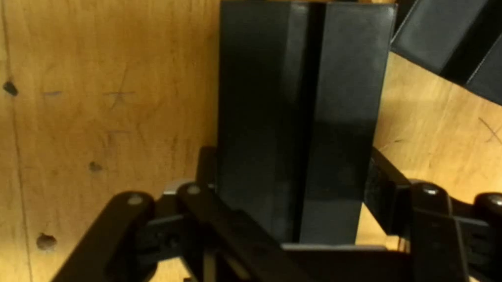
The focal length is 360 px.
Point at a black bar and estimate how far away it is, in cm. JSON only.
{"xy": [359, 22], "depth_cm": 12.4}
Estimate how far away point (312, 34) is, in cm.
13.2
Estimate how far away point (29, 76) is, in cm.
14.7
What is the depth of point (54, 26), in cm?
14.1
